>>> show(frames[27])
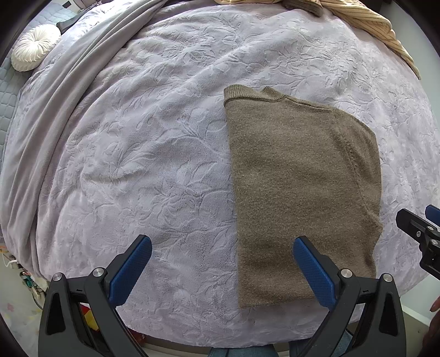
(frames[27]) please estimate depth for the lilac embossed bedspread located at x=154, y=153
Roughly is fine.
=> 231mm
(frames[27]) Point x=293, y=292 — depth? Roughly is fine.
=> 158mm
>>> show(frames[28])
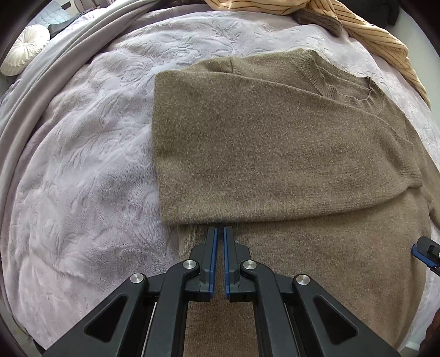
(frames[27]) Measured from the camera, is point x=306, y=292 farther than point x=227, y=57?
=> nope
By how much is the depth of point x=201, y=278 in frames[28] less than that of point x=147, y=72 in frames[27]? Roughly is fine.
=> 175mm
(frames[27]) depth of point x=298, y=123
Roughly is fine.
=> 196mm
